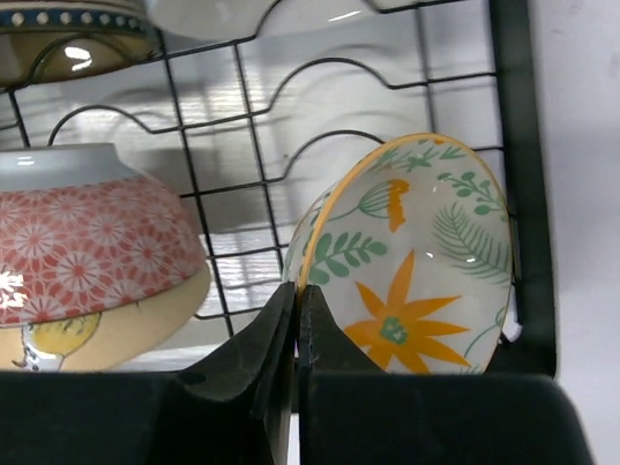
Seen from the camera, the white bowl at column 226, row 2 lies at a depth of 189 mm.
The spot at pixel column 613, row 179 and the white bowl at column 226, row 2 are 220 mm apart.
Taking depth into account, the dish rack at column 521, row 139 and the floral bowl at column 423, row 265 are 80 mm apart.
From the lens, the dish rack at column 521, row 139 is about 215 mm away.
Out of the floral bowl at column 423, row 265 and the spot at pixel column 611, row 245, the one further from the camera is the spot at pixel column 611, row 245.
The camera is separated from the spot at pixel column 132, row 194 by 186 mm.
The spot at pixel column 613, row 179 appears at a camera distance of 246 mm.
